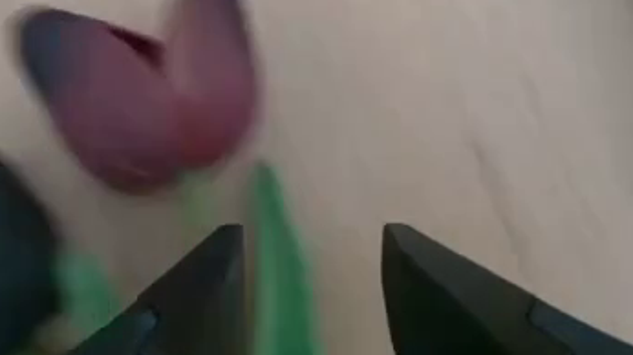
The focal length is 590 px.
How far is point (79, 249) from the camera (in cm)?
13.4
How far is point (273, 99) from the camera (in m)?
0.143
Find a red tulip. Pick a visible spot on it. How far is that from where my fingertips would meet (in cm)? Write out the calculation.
Where the fingertips would meet: pixel (314, 248), depth ≈ 10.9 cm
Red tulip: pixel (150, 99), depth ≈ 10.9 cm
Ahead = object depth − fingertip depth = 10.9 − 10.9 = 0.0 cm
Right of the fingertips ≈ -3.0 cm
Down from the fingertips ≈ -2.7 cm
Distance = √(ahead² + right² + down²) = √(0.0² + (-3.0)² + (-2.7)²) = 4.0 cm
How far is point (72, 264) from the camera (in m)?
0.125
